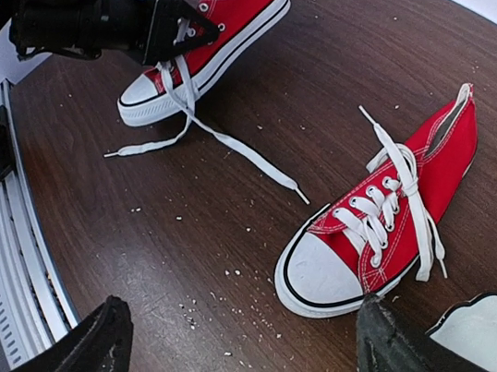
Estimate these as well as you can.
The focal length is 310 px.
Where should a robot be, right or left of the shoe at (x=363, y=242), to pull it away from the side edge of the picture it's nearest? left
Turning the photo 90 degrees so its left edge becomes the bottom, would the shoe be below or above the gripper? above
